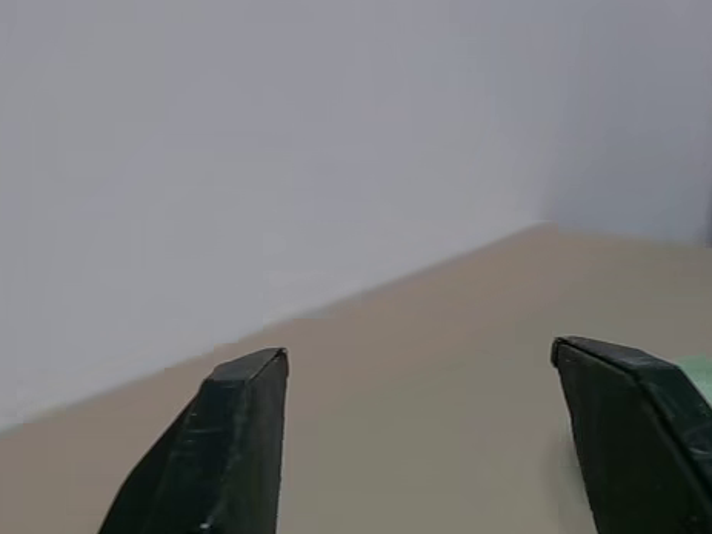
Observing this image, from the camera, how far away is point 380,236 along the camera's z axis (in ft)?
2.508

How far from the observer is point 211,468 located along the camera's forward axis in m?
0.064

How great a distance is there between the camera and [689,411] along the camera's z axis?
0.069 metres

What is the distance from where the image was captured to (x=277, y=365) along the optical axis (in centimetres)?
9.6

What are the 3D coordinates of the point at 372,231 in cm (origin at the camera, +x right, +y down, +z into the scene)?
(2.2, -4.3, 75.7)

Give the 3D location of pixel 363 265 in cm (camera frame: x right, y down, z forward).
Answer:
(1.0, -0.1, 75.7)

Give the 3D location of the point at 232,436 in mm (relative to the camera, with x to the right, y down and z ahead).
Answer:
(-14, 19, 68)

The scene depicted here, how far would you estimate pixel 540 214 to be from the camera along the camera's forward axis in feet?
3.032

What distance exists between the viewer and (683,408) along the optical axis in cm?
6.9

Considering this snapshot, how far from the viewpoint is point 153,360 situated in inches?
23.51

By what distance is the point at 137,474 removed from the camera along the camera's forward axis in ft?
0.215

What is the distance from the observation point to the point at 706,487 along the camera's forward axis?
6.1 centimetres
